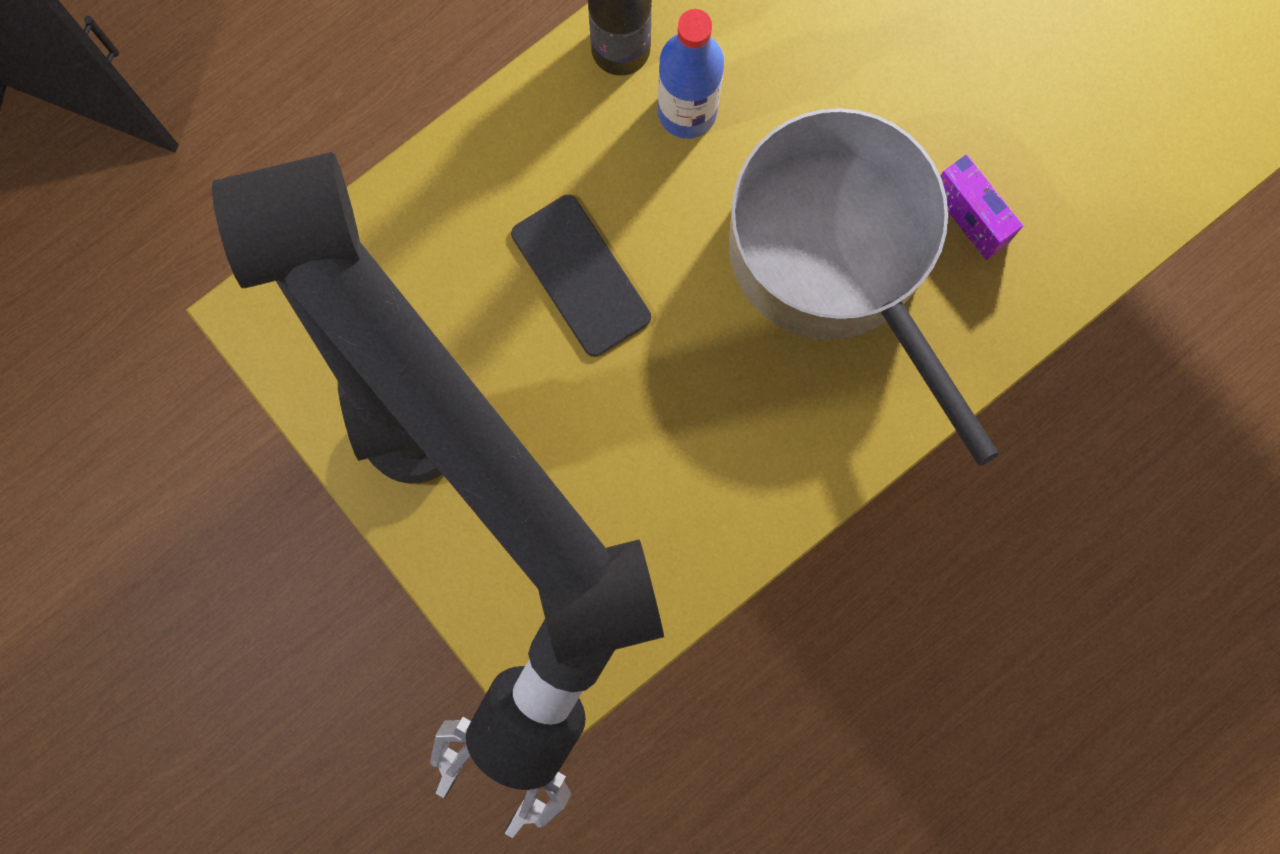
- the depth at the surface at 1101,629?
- The surface at 1101,629 lies at roughly 2.63 meters from the camera.
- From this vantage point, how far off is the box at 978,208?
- The box at 978,208 has a depth from the camera of 1.72 meters.
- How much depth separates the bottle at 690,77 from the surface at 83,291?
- Measured from the camera, the surface at 83,291 sits behind the bottle at 690,77 by 1.06 meters.
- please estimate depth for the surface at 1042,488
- Looking through the camera, the surface at 1042,488 is about 2.66 meters away.
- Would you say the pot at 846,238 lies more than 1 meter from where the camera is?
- Yep.
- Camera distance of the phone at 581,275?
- The range from the camera to the phone at 581,275 is 1.77 meters.
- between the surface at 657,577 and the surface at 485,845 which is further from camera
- From the camera's viewpoint, the farther of the surface at 657,577 and the surface at 485,845 is the surface at 485,845.
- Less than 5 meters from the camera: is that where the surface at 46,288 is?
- Yep.
